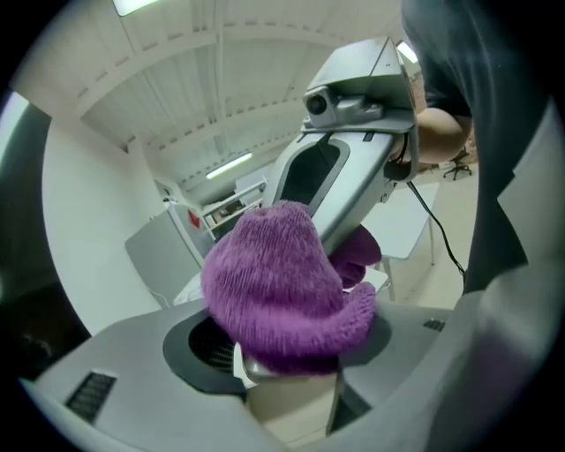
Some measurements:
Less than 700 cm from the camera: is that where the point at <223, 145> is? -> Yes.
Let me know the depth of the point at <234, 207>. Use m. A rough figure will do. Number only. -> 3.71
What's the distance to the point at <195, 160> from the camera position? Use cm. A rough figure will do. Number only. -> 266
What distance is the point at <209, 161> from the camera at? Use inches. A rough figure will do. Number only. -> 120
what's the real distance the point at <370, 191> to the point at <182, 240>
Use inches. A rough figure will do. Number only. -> 42
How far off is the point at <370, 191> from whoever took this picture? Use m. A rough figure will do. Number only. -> 0.08
